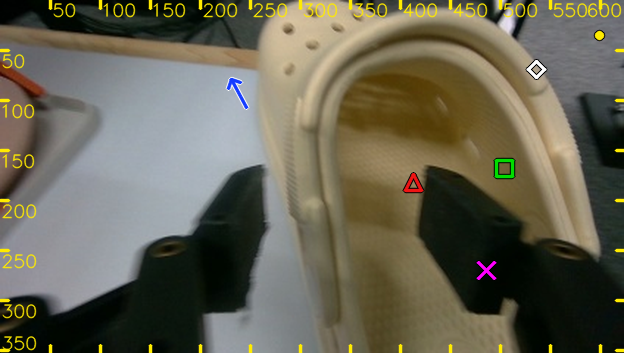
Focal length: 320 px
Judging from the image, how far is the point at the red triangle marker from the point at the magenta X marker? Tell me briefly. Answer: Approximately 3.4 inches.
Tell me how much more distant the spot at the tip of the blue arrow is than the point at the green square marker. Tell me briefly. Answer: Depth difference is 5.1 inches.
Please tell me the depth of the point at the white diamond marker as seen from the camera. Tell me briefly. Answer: 3.6 inches.
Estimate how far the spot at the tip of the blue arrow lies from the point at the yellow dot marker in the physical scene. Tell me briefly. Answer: Close to 63.3 inches.
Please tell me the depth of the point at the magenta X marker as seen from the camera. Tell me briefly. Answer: The depth is 2.7 inches.
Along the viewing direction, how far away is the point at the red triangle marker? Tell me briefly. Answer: I'd say 6.1 inches.
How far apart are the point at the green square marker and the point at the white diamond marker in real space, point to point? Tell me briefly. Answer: Looks like 1.5 inches.
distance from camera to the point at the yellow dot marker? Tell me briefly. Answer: 48.6 inches.
